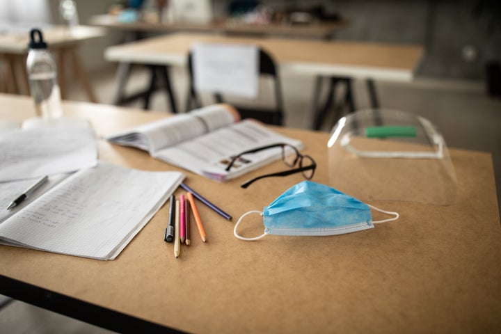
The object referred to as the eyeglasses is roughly 0.153 m long.
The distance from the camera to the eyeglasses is 1.193 m.
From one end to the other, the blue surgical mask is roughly 0.229 m.
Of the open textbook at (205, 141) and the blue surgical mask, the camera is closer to the blue surgical mask.
